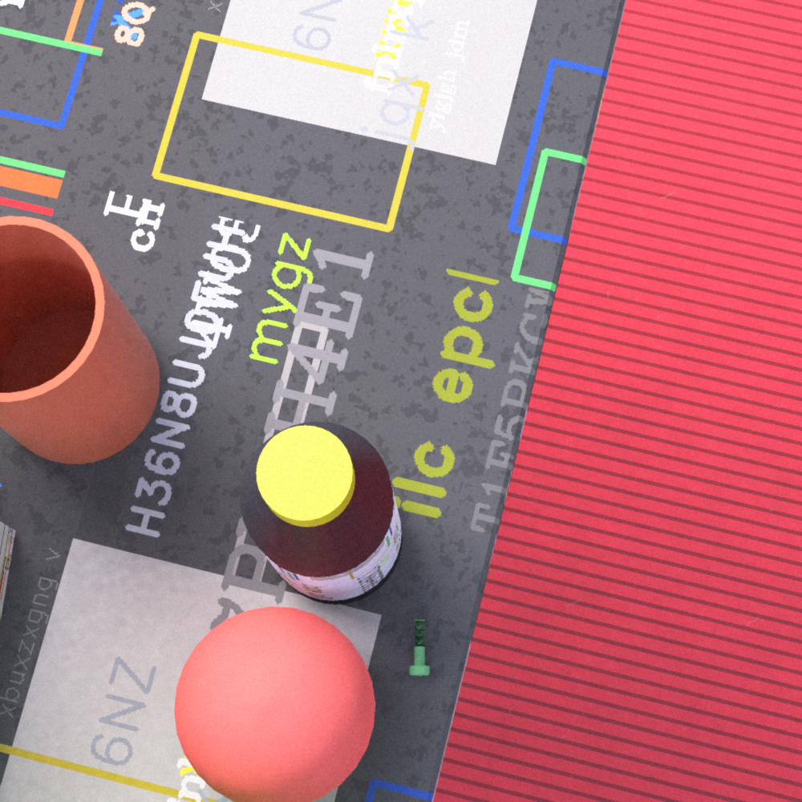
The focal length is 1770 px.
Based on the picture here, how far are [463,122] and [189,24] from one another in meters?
0.12

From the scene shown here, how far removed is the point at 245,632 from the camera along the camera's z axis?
2.031 ft

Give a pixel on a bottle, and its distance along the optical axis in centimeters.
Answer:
(323,512), 54.8 centimeters

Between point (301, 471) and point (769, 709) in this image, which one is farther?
point (769, 709)

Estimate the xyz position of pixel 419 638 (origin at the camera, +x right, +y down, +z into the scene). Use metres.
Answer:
(0.007, 0.090, 0.672)

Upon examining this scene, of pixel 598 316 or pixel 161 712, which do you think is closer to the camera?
pixel 161 712

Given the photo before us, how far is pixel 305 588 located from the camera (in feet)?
2.10

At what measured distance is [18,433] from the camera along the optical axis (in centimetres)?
64.7

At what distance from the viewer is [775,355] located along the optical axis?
5.379ft

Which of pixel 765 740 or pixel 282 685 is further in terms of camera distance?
pixel 765 740

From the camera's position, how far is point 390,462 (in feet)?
2.27

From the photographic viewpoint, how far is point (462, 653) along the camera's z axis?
67.5 cm

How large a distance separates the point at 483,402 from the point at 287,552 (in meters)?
0.14

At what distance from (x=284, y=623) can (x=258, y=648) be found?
1.5cm

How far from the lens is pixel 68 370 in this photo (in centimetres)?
59.1

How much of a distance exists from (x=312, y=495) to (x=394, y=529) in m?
0.08

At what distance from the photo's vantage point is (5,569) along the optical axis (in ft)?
2.24

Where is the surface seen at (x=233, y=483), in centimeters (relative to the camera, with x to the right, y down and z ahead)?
(-6.5, 3.2, 69.3)
